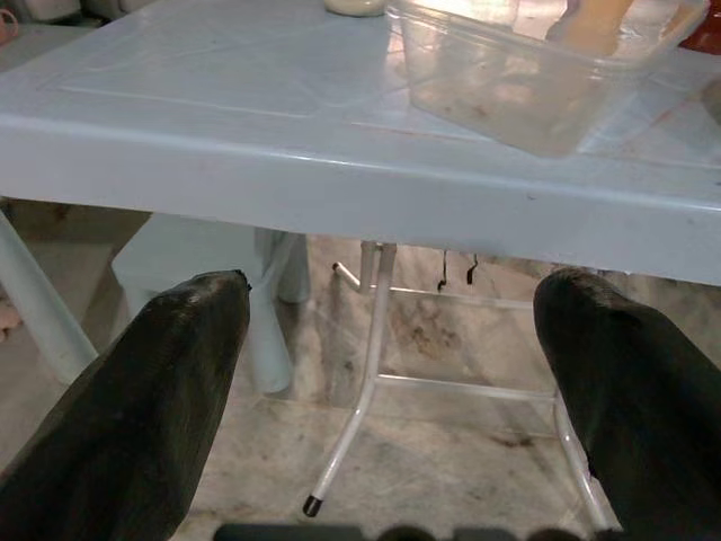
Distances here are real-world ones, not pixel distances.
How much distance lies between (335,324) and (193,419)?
1.026 meters

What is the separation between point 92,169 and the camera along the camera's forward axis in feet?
0.634

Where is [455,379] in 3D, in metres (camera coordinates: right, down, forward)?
(0.198, 0.249, 1.001)

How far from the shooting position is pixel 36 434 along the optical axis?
56 millimetres

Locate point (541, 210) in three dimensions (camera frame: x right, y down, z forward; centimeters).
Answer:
(7.1, -2.2, 18.4)

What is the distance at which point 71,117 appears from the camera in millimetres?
193

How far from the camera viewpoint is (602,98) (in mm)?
205

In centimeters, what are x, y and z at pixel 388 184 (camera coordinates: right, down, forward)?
(0.9, -3.3, 18.5)

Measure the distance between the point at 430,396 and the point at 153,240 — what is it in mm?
629

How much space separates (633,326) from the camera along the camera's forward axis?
0.072 metres

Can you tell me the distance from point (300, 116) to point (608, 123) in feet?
0.506

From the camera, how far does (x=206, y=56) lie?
0.272 m

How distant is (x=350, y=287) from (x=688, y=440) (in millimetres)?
1121

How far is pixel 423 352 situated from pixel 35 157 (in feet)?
3.036

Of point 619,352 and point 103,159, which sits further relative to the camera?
point 103,159

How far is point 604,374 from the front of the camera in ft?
0.243

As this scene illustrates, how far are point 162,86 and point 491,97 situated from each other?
6.46 inches

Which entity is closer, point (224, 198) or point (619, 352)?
point (619, 352)

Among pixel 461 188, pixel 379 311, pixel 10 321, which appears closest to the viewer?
pixel 461 188

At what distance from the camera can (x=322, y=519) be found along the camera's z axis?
2.592 ft

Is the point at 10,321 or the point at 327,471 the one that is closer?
the point at 327,471

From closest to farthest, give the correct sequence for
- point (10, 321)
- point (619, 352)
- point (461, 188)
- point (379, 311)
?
point (619, 352)
point (461, 188)
point (379, 311)
point (10, 321)

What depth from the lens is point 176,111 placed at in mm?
209
